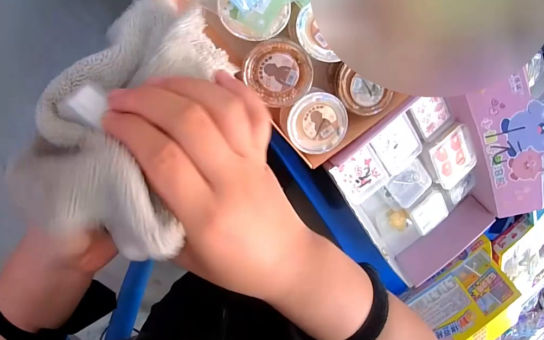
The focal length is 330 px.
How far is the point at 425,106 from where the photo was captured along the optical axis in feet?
1.16

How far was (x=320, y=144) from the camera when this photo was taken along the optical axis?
0.33 meters

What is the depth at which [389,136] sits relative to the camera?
35.9 centimetres

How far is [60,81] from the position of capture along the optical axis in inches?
6.46

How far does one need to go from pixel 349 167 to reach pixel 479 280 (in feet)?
1.25

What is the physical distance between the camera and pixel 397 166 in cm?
37.5

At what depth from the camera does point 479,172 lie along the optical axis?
392 mm

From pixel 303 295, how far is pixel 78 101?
0.17 meters

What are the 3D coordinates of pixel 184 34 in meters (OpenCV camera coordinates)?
(-0.047, -0.078, 0.173)

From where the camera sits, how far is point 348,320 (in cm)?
20.1

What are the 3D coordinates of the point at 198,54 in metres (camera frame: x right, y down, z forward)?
(-0.041, -0.068, 0.184)

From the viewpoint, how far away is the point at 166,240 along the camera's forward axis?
13.4 cm

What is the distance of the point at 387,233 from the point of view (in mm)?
460

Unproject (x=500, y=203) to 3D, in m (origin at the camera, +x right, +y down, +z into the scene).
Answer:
(0.333, 0.036, 0.398)
